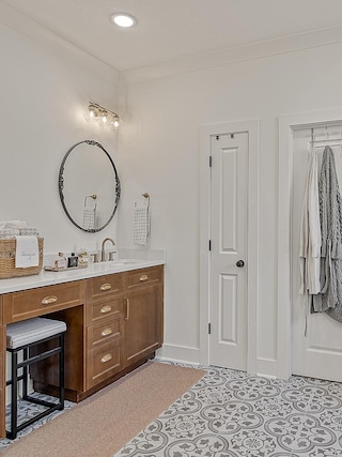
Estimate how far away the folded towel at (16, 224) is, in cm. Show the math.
Edge pixels: (5, 223), (26, 224)
Real size ≈ 15.1 cm
Apparent size = sqrt((26 - 5)^2 + (224 - 223)^2) = 21 px
Focal length ≈ 380 px
Distance from the camera = focal length * real size / apparent size = 380 * 15.1 / 21 = 273.2 cm
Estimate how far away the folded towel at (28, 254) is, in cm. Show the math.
Edge pixels: (27, 235), (27, 268)
Real size ≈ 21.3 cm
Apparent size = 268 - 235 = 33 px
Distance from the camera = focal length * real size / apparent size = 380 * 21.3 / 33 = 245.3 cm
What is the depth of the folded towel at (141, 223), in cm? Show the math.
Edge pixels: (142, 206), (140, 245)
Real size ≈ 37.5 cm
Apparent size = sqrt((142 - 140)^2 + (245 - 206)^2) = 39 px
Distance from the camera = focal length * real size / apparent size = 380 * 37.5 / 39 = 365.4 cm
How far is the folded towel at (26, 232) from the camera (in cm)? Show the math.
Edge pixels: (17, 232), (39, 234)
Real size ≈ 15.6 cm
Apparent size = sqrt((39 - 17)^2 + (234 - 232)^2) = 22 px
Distance from the camera = focal length * real size / apparent size = 380 * 15.6 / 22 = 269.5 cm
